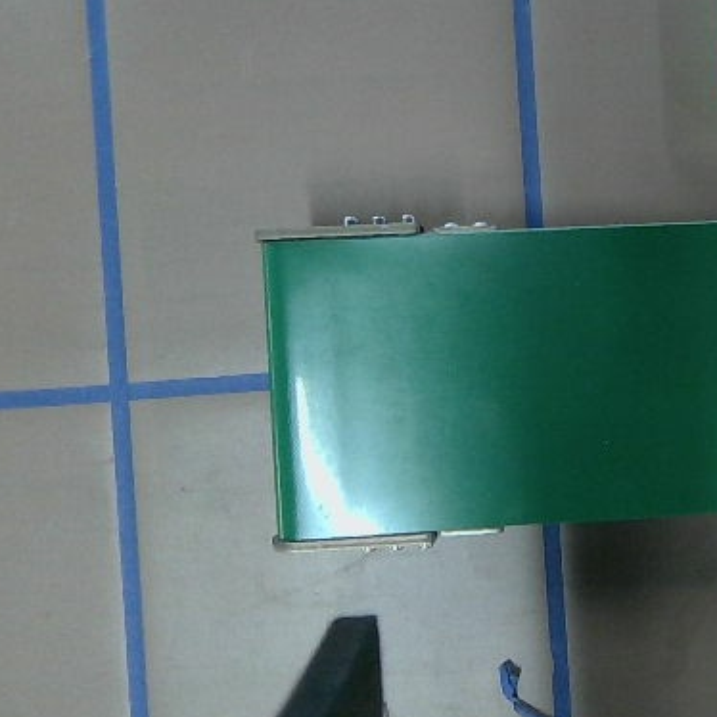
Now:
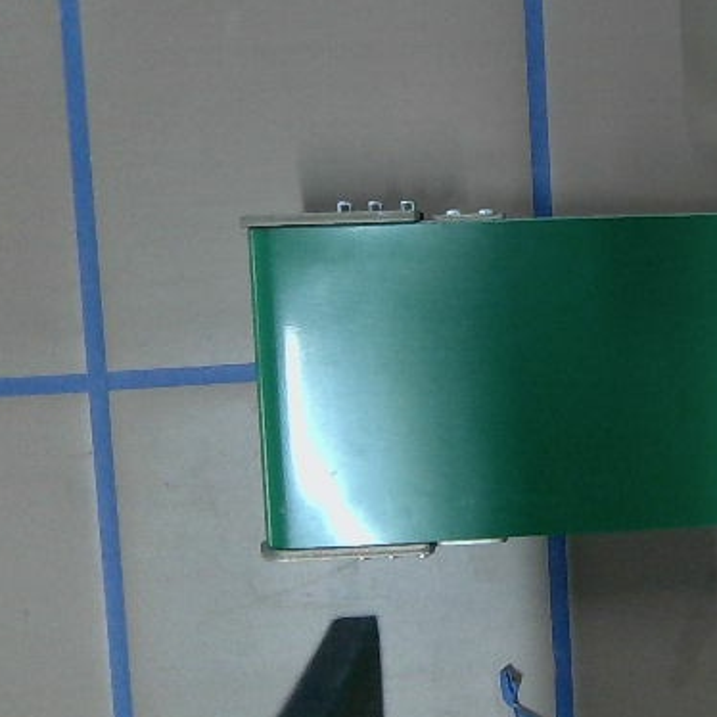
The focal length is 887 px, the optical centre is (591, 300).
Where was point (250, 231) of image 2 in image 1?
[263, 244]
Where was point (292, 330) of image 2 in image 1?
[302, 335]
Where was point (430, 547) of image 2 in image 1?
[432, 536]
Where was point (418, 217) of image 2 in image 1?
[419, 230]
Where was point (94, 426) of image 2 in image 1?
[116, 435]
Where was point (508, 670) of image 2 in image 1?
[508, 664]
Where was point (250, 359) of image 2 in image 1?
[262, 368]
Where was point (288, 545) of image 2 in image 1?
[299, 537]
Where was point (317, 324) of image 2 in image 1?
[326, 330]
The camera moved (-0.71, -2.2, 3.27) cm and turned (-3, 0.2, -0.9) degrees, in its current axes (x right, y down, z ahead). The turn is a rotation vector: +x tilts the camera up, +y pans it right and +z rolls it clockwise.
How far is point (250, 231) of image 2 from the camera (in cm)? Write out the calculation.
Same point in image 1: (263, 244)
Lens distortion: small
Corrected for the turn = (263, 244) rotated by (3, -0.2, 0.9) degrees = (259, 192)
Parallax in y = 192 − 231 = -39 px
Pixels from centre = 192 − 300 = -108 px
Depth = (focal length × move down − pixels from centre × move ahead) ÷ parallax = (887 × (-2.2) − (-108) × 3.27) ÷ (-39) = (-1951.4 − (-353.16)) ÷ (-39) = -1598.24 ÷ (-39) = 41.0 cm
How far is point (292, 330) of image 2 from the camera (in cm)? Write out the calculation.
Same point in image 1: (302, 335)
Lens distortion: small
Corrected for the turn = (302, 335) rotated by (3, -0.2, 0.9) degrees = (299, 284)
Parallax in y = 284 − 330 = -46 px
Pixels from centre = 284 − 300 = -16 px
Depth = (focal length × move down − pixels from centre × move ahead) ÷ parallax = (887 × (-2.2) − (-16) × 3.27) ÷ (-46) = (-1951.4 − (-52.32)) ÷ (-46) = -1899.08 ÷ (-46) = 41.3 cm
